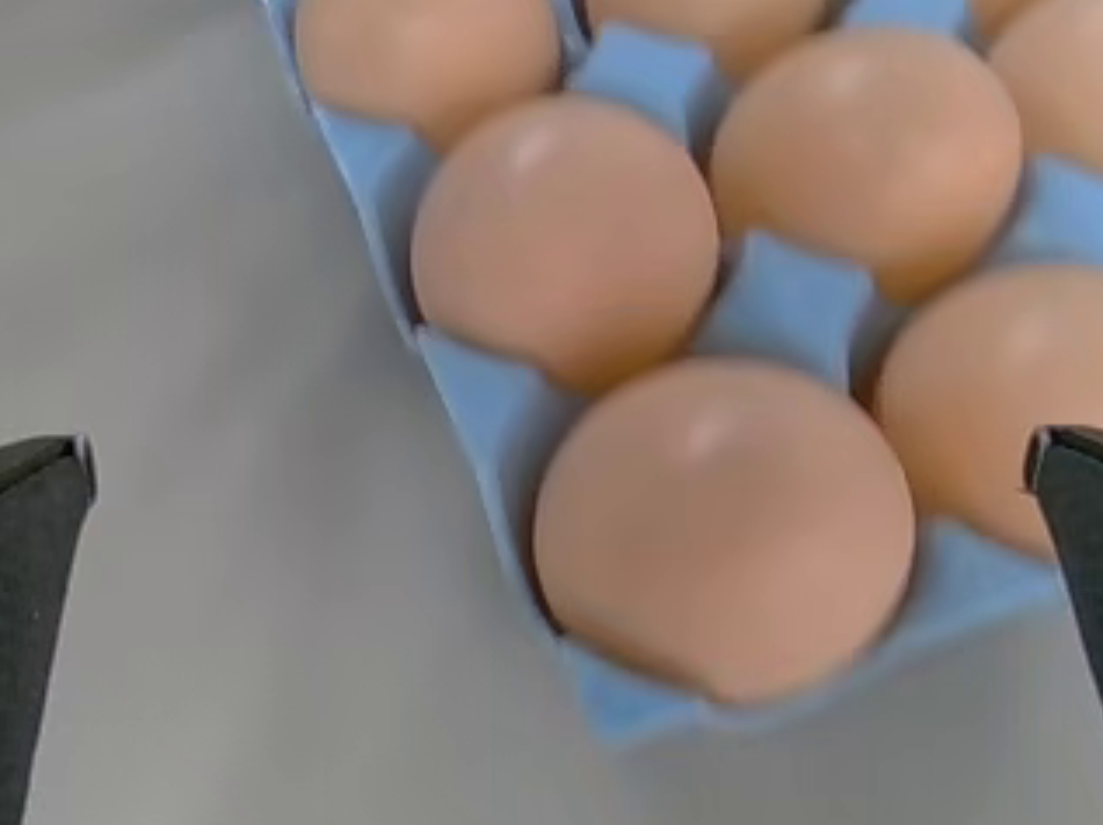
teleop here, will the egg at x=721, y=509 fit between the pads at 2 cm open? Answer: no
